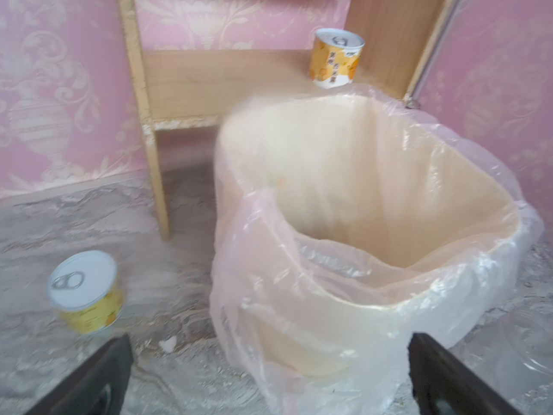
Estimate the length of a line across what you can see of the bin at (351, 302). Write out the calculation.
True size ≈ 26.5 cm
Edges: (219, 342), (441, 137)
Size in the image = √((441 - 219)² + (342 - 137)²) = 302 px
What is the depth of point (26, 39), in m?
0.399
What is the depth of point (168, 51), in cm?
46.7
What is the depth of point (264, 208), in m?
0.188
